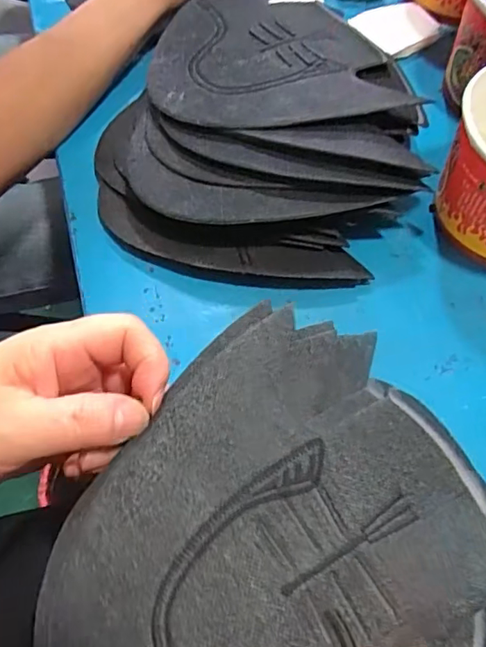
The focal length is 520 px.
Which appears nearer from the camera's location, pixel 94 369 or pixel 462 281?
pixel 94 369

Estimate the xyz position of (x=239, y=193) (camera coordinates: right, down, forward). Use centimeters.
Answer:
(-0.3, -8.2, 33.8)

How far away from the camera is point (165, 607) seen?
192 mm

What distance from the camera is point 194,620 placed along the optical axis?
190mm

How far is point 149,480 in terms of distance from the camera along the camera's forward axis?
21.2cm

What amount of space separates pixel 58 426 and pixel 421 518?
5.98 inches

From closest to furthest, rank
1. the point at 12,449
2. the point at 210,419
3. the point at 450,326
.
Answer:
the point at 12,449, the point at 210,419, the point at 450,326

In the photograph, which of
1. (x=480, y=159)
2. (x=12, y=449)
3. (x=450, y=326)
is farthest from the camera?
(x=450, y=326)

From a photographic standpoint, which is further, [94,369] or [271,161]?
[271,161]

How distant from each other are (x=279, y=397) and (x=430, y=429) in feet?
0.23

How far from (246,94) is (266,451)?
252 mm

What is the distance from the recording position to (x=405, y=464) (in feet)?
0.73

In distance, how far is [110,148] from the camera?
388 millimetres

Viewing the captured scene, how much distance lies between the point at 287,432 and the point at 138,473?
65mm

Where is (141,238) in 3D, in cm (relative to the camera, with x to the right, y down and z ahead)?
(-7.0, -5.6, 35.3)

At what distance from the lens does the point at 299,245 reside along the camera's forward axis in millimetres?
351

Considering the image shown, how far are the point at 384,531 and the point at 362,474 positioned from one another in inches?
0.93

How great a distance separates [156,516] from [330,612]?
0.251 feet

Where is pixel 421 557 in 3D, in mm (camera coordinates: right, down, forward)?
(71, 94, 207)

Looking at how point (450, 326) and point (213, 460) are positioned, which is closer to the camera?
point (213, 460)

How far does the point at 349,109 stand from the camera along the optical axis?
0.35m

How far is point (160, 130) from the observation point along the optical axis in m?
0.36

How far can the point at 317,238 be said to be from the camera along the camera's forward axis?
351 millimetres
